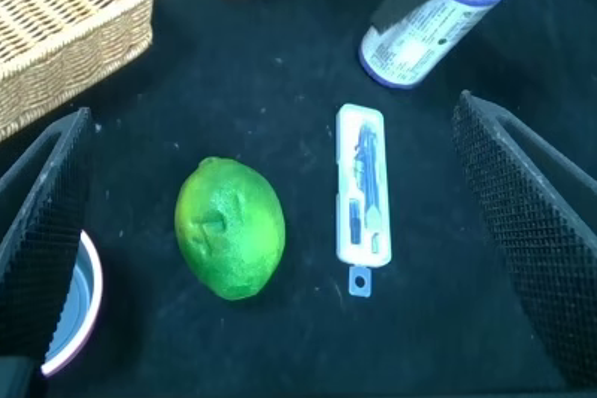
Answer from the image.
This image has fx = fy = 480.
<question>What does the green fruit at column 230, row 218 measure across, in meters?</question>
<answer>About 0.07 meters</answer>
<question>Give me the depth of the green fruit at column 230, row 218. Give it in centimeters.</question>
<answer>About 27 centimeters</answer>
